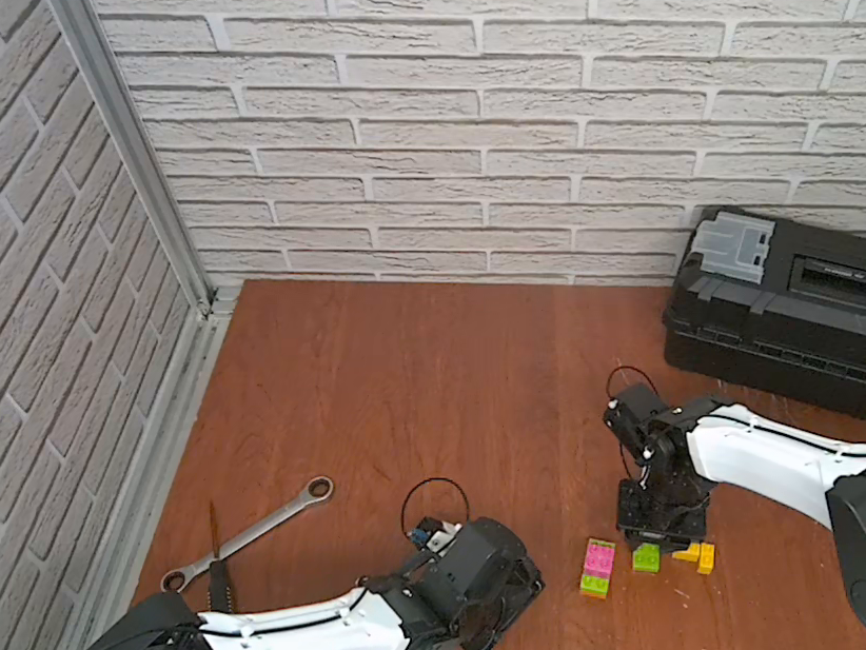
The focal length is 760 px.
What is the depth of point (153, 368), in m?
1.132
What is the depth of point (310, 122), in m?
1.034
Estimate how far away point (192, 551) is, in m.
0.951
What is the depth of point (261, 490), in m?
1.007
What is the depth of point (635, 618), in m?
0.903
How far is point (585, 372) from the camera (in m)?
1.139
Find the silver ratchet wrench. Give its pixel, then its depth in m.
(318, 492), 0.992 m
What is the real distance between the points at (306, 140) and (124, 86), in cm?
22.8
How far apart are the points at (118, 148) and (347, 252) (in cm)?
33.9
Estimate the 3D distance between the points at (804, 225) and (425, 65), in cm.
59.6
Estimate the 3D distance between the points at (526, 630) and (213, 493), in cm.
45.1
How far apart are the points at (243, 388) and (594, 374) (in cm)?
51.5
